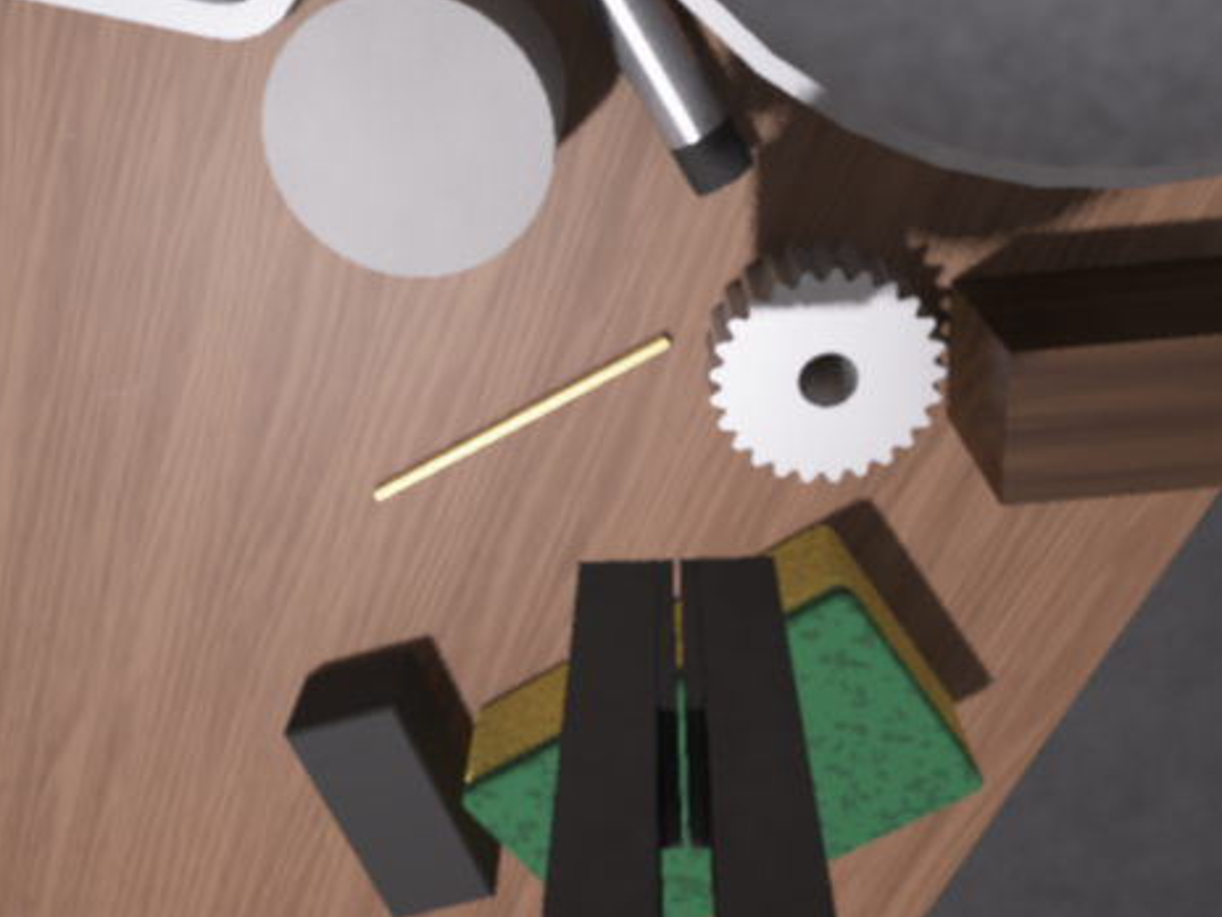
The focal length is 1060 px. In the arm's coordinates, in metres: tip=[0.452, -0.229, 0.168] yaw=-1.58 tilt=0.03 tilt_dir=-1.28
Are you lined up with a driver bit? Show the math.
Driver bit: at (522, 417)
Where the gripper would land: (654, 324)
Offset right in the picture ≈ -0.032 m
Offset up in the picture ≈ -0.021 m
Picture right, in the arm's axes = (cos(yaw), sin(yaw)) = (cos(-1.58), sin(-1.58)) = (-0.009, -1.000)
Picture up, in the arm's axes = (-sin(yaw), cos(yaw)) = (1.000, -0.009)
Move = offset right · picture right + offset up · picture up = -0.032 · (-0.009, -1.000) + (-0.021) · (1.000, -0.009) = (-0.021, 0.032) m
Goal = tip + move = (0.452, -0.229) + (-0.021, 0.032) = (0.431, -0.197) m
Length of the move = √((-0.021)² + 0.032²) = 0.038 m
Lined up (within 0.02 m)? 0.038 ≥ 0.02, so no
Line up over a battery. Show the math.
Battery: at (662, 69)
Where the gripper would land: (654, 324)
Offset right in the picture ≈ 0.003 m
Offset up in the picture ≈ 0.059 m
Picture right, in the arm's axes = (cos(yaw), sin(yaw)) = (cos(-1.58), sin(-1.58)) = (-0.009, -1.000)
Picture up, in the arm's axes = (-sin(yaw), cos(yaw)) = (1.000, -0.009)
Move = offset right · picture right + offset up · picture up = 0.003 · (-0.009, -1.000) + 0.059 · (1.000, -0.009) = (0.059, -0.004) m
Goal = tip + move = (0.452, -0.229) + (0.059, -0.004) = (0.511, -0.233) m
Length of the move = √(0.059² + (-0.004)²) = 0.059 m
Lined up to begin with (within 0.02 m)? 0.059 ≥ 0.02, so no
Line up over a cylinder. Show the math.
Cylinder: at (417, 119)
Where the gripper would land: (654, 324)
Offset right in the picture ≈ -0.040 m
Offset up in the picture ≈ 0.059 m
Picture right, in the arm's axes = (cos(yaw), sin(yaw)) = (cos(-1.58), sin(-1.58)) = (-0.009, -1.000)
Picture up, in the arm's axes = (-sin(yaw), cos(yaw)) = (1.000, -0.009)
Move = offset right · picture right + offset up · picture up = -0.040 · (-0.009, -1.000) + 0.059 · (1.000, -0.009) = (0.059, 0.039) m
Goal = tip + move = (0.452, -0.229) + (0.059, 0.039) = (0.511, -0.190) m
Length of the move = √(0.059² + 0.039²) = 0.071 m
Lined up to begin with (within 0.02 m)? 0.071 ≥ 0.02, so no
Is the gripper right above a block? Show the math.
Block: at (1133, 380)
Where the gripper would land: (654, 324)
Offset right in the picture ≈ 0.092 m
Offset up in the picture ≈ 0.000 m
Picture right, in the arm's axes = (cos(yaw), sin(yaw)) = (cos(-1.58), sin(-1.58)) = (-0.009, -1.000)
Picture up, in the arm's axes = (-sin(yaw), cos(yaw)) = (1.000, -0.009)
Move = offset right · picture right + offset up · picture up = 0.092 · (-0.009, -1.000) + 0.000 · (1.000, -0.009) = (-0.001, -0.092) m
Goal = tip + move = (0.452, -0.229) + (-0.001, -0.092) = (0.451, -0.321) m
Length of the move = √((-0.001)² + (-0.092)²) = 0.092 m
Lined up (within 0.02 m)? 0.092 ≥ 0.02, so no
